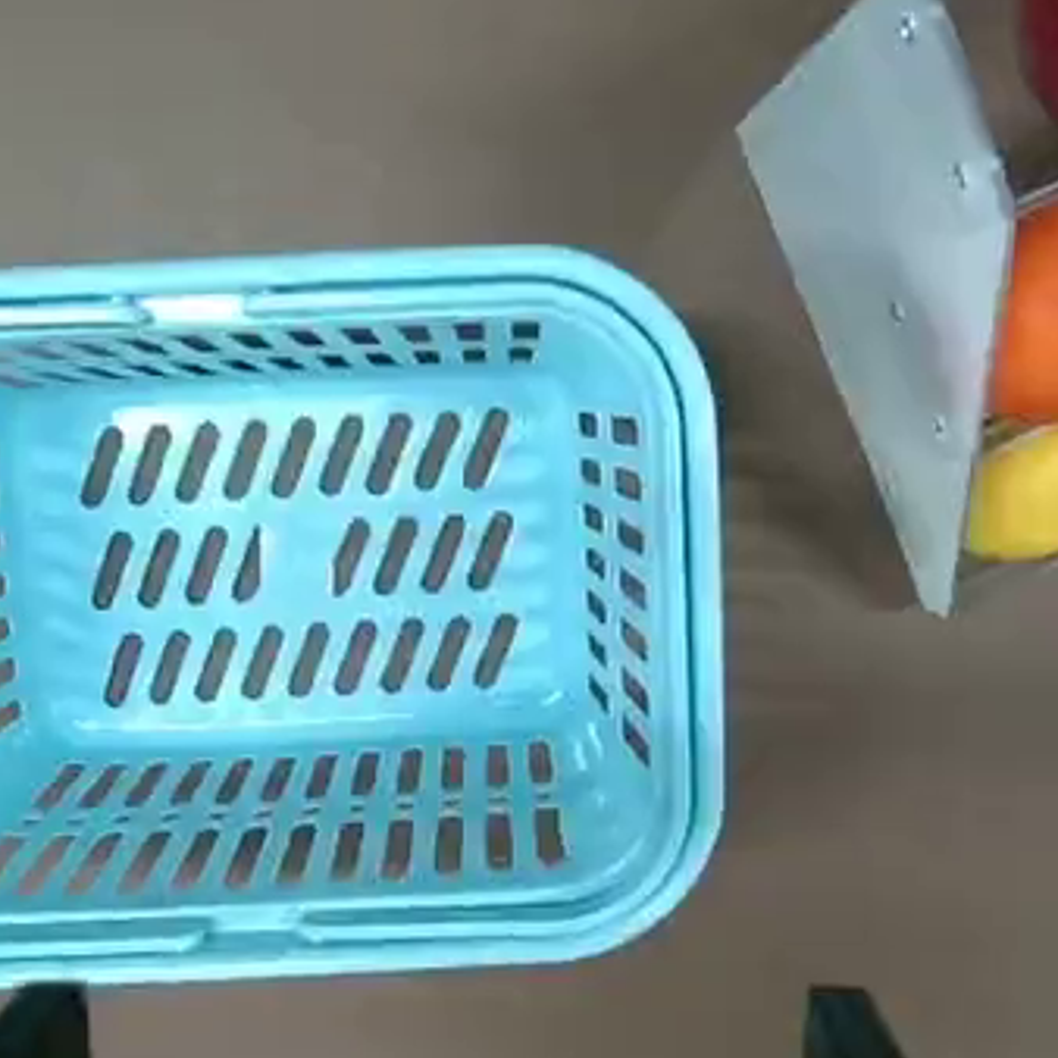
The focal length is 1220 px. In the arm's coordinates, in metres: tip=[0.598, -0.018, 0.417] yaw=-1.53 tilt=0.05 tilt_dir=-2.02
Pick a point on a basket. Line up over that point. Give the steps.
Basket: pixel (201, 630)
Where the gripper would land: (479, 589)
Offset right in the picture ~ -0.130 m
Offset up in the picture ~ -0.019 m
Picture right, in the arm's axes = (cos(yaw), sin(yaw)) = (cos(-1.53), sin(-1.53)) = (0.041, -0.999)
Picture up, in the arm's axes = (-sin(yaw), cos(yaw)) = (0.999, 0.041)
Move = offset right * picture right + offset up * picture up = -0.130 * (0.041, -0.999) + (-0.019) * (0.999, 0.041) = (-0.024, 0.129) m
New position = tip + move = (0.598, -0.018) + (-0.024, 0.129) = (0.574, 0.111) m
Distance to move = sqrt((-0.024)**2 + 0.129**2) = 0.131 m
Already lined up (within 0.02 m)? 0.131 >= 0.02, so no
